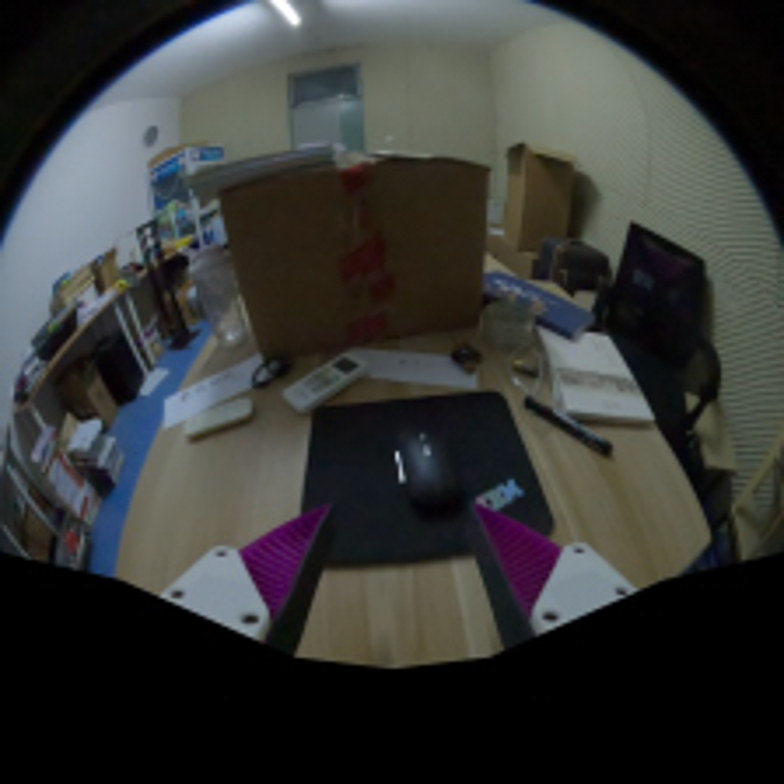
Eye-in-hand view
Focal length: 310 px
[request] Is it a mistake to try to cover the large cardboard box at (323,260) with a cloth cut exactly to the outline of the dark grey computer mouse at (428,474)?
[reply] yes
[request] To describe the large cardboard box at (323,260) compared to the dark grey computer mouse at (428,474) in real life, which word is inaccurate, smaller or bigger?
[reply] smaller
